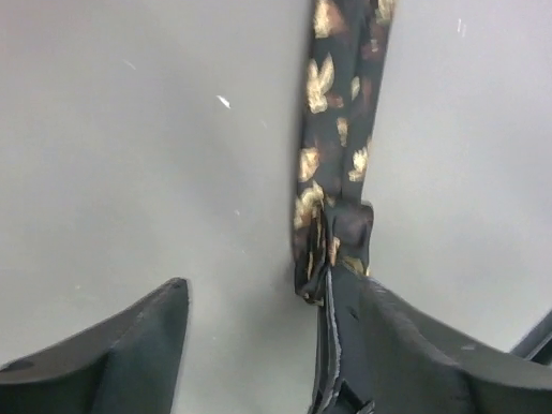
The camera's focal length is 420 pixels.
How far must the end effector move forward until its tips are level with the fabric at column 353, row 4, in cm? 20.0
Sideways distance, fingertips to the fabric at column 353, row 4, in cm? right 5.0
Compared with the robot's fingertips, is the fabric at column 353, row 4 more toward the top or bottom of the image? top
